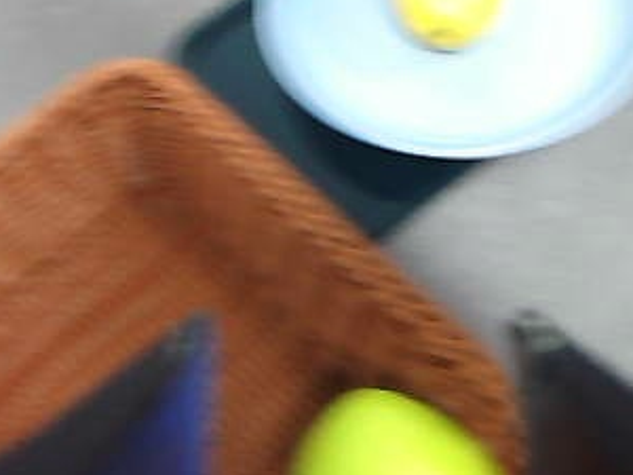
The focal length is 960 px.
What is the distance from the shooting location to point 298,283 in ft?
1.37

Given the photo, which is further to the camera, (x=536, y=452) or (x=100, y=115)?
(x=100, y=115)

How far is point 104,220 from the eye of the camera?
47.2cm

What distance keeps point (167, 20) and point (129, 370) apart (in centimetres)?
44.7

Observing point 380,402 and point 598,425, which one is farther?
point 380,402

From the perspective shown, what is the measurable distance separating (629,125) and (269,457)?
9.00 inches

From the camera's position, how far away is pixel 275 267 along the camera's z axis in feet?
1.40

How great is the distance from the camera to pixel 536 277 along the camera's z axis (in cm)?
42.9

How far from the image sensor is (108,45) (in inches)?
21.00

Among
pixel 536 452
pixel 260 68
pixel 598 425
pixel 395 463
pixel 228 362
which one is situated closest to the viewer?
pixel 598 425

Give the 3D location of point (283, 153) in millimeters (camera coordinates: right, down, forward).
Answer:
(-16, -42, 481)

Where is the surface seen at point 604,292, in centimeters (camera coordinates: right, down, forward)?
(12.7, 2.4, 42.1)

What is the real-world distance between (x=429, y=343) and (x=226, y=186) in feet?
0.40

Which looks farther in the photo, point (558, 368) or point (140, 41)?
point (140, 41)

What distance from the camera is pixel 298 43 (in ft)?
1.61

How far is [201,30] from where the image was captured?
522 millimetres

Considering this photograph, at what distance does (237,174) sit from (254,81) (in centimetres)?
10.6

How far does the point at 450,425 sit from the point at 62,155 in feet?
0.73

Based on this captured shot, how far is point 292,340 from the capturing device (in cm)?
43.0

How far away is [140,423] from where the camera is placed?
0.10 metres

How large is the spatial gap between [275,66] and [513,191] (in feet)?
0.48

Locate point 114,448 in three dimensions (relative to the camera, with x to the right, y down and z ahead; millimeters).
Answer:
(-19, 20, 96)

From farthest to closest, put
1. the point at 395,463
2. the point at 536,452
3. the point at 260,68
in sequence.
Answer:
1. the point at 260,68
2. the point at 395,463
3. the point at 536,452
